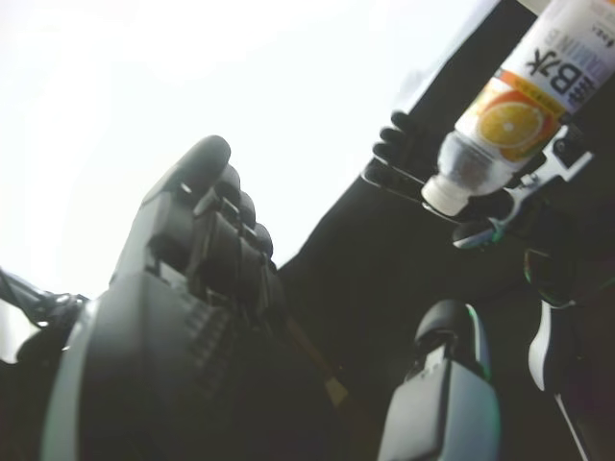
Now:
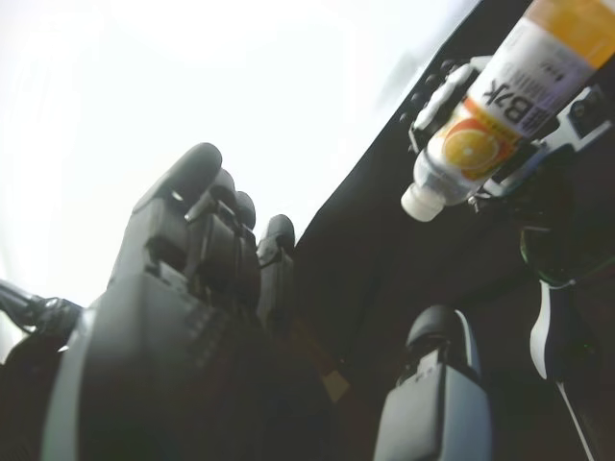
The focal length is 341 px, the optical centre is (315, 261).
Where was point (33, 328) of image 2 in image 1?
[44, 324]
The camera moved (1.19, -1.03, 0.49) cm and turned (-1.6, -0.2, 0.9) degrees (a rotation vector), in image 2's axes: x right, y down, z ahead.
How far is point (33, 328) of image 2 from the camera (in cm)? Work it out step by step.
Match in image 1: (44, 324)
Lens distortion: too large to triangulate
Depth by eye ≈ 33.5 cm
